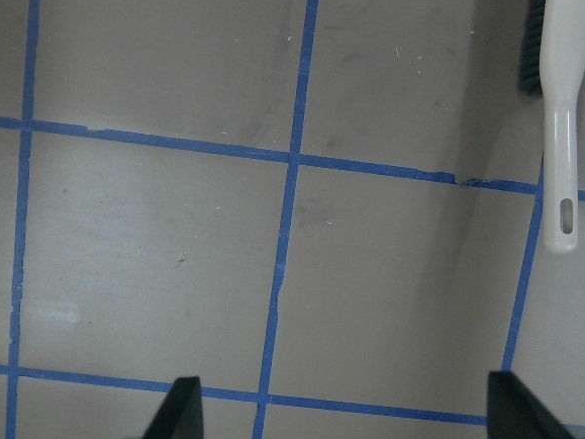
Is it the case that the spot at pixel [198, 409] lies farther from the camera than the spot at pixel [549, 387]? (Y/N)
N.
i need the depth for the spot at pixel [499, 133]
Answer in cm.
Around 43.3 cm.
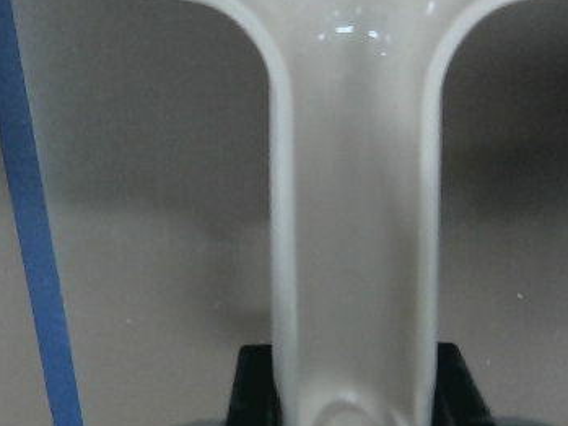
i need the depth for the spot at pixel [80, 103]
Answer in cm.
Around 20.8 cm.
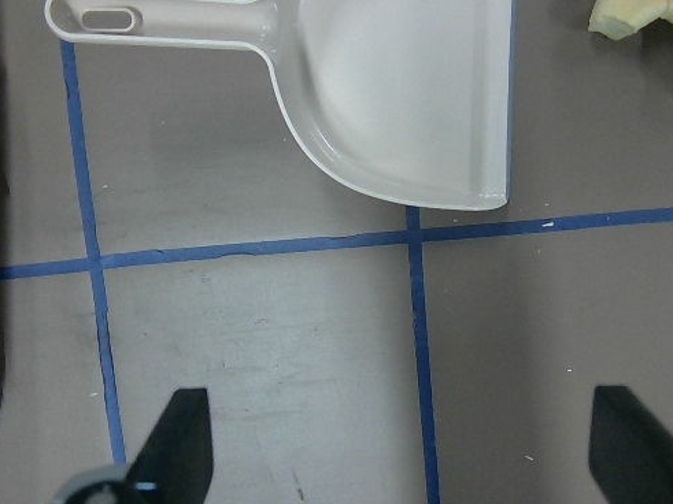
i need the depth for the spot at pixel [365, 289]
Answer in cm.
Around 47.6 cm.
